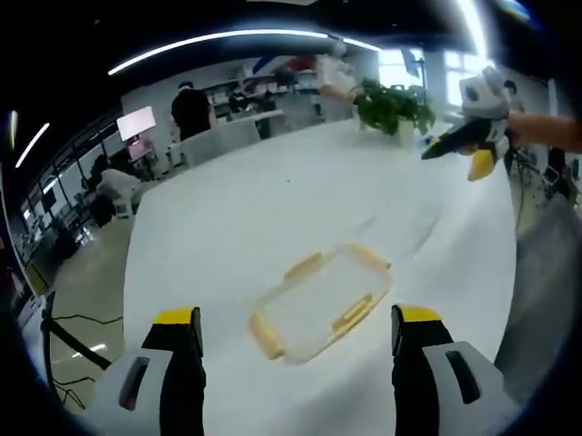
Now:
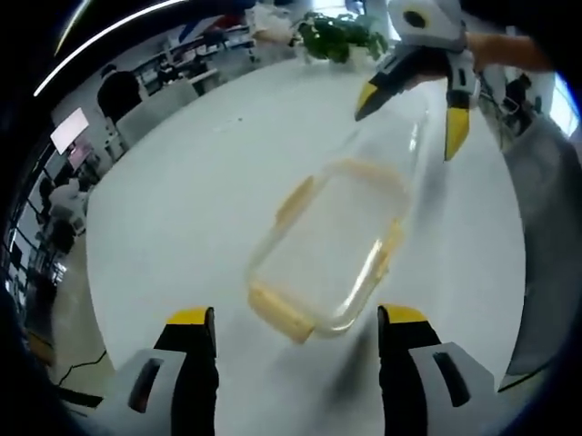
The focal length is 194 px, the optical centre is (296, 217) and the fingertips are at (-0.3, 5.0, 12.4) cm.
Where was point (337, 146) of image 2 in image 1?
[354, 227]
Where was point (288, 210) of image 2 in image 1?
[294, 273]
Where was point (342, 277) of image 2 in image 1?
[316, 326]
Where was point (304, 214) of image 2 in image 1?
[306, 278]
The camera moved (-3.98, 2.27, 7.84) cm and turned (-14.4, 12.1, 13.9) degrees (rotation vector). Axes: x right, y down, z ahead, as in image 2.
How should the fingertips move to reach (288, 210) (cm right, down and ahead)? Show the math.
Same point in image 1: (294, 273)
Lens distortion: small
Without the rotation = (294, 273) rotated by (14.4, -12.1, -13.9) degrees = (261, 227)
Parallax in x = 261 − 288 = -27 px
Pixels from centre = 261 − 296 = -35 px
Depth = (focal length × move right − pixels from centre × move ahead) / parallax = (194 × (-3.98) − (-35) × 7.84) / (-27) = (-772.12 − (-274.4)) / (-27) = -497.72 / (-27) = 18.4 cm
Right of the camera = (x − centre x) × depth / focal length = (288 − 296) × 18.4 / 194 = -0.8 cm
Down from the camera = (y − centre y) × depth / focal length = (210 − 217) × 18.4 / 194 = -0.7 cm
Offset = (right, down, depth) − fingertips = (-0.8, -0.7, 18.4) − (-0.3, 5.0, 12.4) = (-0.5, -5.7, 6.0) cm
Would closing now pinch that exact spot? no
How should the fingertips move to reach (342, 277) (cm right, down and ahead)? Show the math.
Same point in image 1: (316, 326)
Lens distortion: too large to triangulate
Estimated depth ≈ 15.9 cm
Right of the camera ≈ 3.9 cm
Down from the camera ≈ 5.2 cm
Offset = (right, down, depth) − fingertips = (3.9, 5.2, 15.9) − (-0.3, 5.0, 12.4) = (4.2, 0.2, 3.5) cm
Would closing now pinch that exact spot? no
